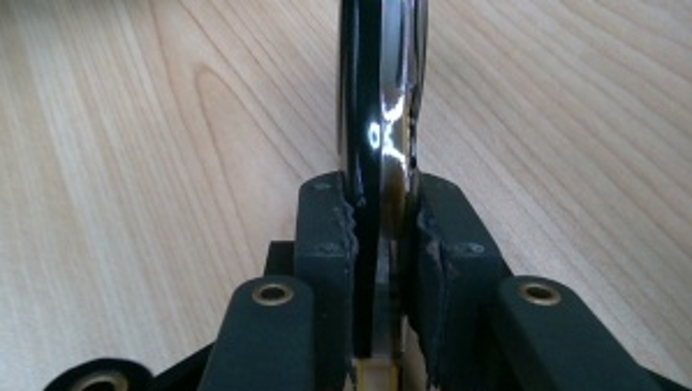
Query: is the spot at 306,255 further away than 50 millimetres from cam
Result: yes
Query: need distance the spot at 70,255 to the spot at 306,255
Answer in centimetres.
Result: 7.7
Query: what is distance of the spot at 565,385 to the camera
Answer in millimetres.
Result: 55
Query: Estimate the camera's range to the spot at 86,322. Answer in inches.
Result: 4.5
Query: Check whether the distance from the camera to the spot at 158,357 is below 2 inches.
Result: no
